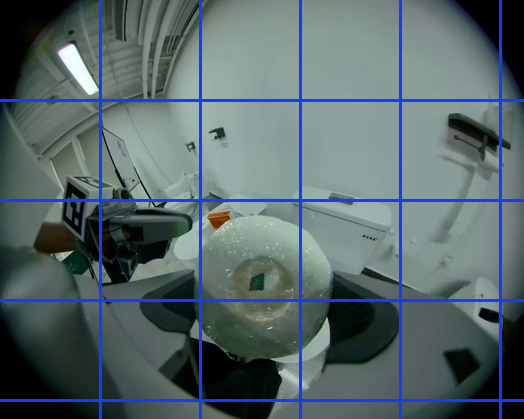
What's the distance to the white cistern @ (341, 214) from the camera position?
13.9 in
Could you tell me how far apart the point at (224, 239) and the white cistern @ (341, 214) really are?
15.2 in
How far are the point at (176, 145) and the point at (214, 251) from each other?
132.1 in
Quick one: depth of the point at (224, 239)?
3.5 in
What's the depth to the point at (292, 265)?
3.3 in
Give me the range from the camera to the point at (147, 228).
4.4 in
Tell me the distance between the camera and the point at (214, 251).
3.3 in
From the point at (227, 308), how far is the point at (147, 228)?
4.9 in
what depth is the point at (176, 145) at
92.6 in
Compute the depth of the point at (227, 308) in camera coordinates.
3.0 in
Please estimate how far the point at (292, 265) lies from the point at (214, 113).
58.7 in
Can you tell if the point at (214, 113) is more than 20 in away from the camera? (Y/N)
Y
